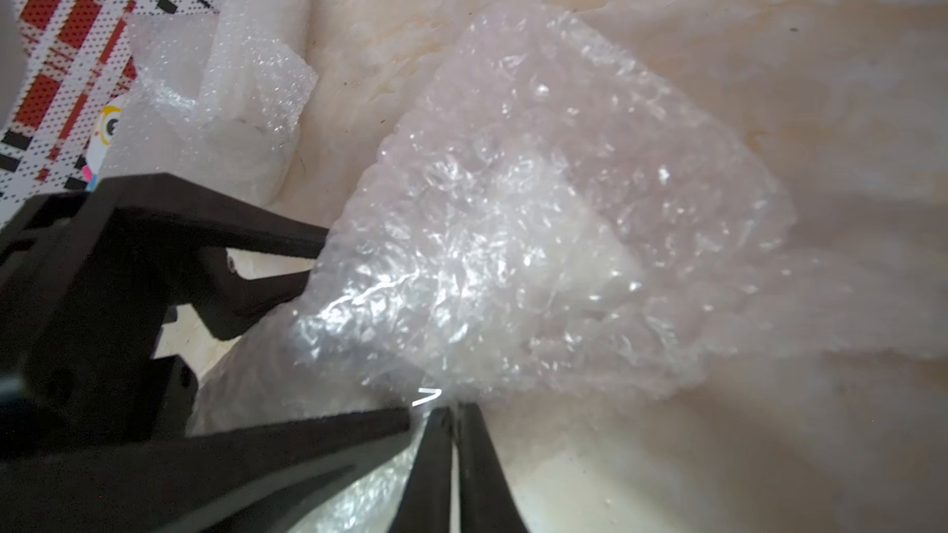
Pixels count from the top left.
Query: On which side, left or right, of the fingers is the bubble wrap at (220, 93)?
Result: left
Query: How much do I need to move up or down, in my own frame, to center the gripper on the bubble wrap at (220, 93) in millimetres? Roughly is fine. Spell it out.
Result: up by fifty-seven millimetres
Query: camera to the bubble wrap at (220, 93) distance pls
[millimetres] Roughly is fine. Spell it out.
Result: two hundred ninety-five millimetres
